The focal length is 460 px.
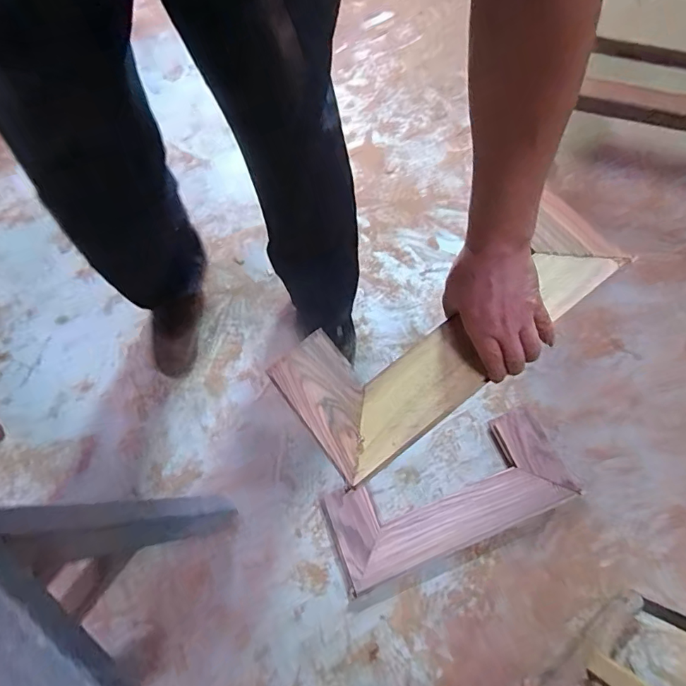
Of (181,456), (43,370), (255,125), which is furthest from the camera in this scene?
(43,370)

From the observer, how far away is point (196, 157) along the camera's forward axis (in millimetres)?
1190

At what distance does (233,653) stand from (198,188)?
3.251 feet

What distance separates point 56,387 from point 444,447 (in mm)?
767

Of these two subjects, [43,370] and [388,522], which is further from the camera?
[43,370]

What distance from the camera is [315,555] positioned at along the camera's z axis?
774 mm

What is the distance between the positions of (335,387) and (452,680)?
1.665 feet

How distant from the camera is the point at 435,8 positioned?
1.416 metres

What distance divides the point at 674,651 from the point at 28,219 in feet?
5.020

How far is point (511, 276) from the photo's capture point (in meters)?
0.433

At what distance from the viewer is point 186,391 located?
0.911 metres

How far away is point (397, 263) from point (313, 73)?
556mm

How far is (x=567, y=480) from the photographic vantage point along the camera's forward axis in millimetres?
782

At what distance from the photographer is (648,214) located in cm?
105.2

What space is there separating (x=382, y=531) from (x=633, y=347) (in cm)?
59.3

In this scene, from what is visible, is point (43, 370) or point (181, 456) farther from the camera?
point (43, 370)

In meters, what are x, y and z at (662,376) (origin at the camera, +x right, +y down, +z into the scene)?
(0.603, 0.062, 0.870)

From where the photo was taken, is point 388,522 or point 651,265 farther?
point 651,265

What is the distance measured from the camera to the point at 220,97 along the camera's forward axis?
22.60 inches

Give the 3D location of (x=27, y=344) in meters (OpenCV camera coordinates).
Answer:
(-0.665, 0.000, 0.994)

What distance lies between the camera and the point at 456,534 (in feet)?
2.551

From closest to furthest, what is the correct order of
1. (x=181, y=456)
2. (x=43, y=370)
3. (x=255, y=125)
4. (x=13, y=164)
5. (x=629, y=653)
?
(x=255, y=125) → (x=629, y=653) → (x=181, y=456) → (x=43, y=370) → (x=13, y=164)

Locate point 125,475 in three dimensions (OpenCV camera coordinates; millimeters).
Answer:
(-384, 233, 846)
